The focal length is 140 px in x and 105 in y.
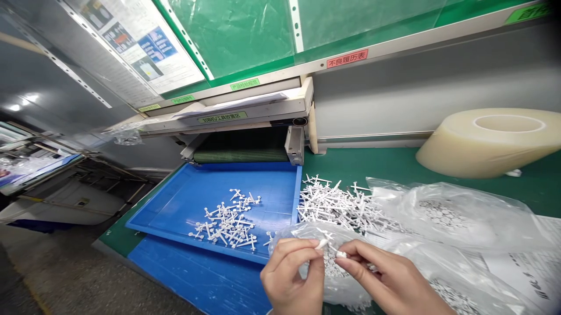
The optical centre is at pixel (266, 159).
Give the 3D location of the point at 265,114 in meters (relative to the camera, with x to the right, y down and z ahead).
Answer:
(-0.003, -0.121, 0.280)

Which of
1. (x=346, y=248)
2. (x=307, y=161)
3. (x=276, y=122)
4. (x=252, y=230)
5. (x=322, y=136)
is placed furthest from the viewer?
(x=307, y=161)

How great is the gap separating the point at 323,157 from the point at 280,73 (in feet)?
1.319

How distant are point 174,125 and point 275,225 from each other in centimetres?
48.0

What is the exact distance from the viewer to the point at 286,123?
0.991 ft

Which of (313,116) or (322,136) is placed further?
(322,136)

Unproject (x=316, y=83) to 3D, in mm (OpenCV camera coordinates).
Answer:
(150, -298, 412)

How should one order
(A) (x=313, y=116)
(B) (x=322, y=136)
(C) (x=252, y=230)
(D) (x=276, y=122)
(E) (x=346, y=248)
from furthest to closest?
(B) (x=322, y=136), (A) (x=313, y=116), (C) (x=252, y=230), (D) (x=276, y=122), (E) (x=346, y=248)

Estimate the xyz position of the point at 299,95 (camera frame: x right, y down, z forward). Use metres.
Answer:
(0.058, -0.150, 0.243)

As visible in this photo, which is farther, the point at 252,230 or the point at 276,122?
the point at 252,230

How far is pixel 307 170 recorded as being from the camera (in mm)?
529

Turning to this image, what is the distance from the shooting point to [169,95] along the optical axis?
0.481 metres

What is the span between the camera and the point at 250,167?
600 mm

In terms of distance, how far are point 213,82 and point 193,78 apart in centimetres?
6.1

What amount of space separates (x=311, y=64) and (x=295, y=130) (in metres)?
0.233

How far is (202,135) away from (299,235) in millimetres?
587

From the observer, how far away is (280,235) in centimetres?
26.0

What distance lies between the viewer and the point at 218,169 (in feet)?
2.193

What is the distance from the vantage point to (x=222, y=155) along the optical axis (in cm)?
51.6

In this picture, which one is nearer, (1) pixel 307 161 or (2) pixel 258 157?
(2) pixel 258 157

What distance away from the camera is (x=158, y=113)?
0.639 metres

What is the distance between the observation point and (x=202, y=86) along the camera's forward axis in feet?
1.375

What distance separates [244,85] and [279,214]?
0.503 meters
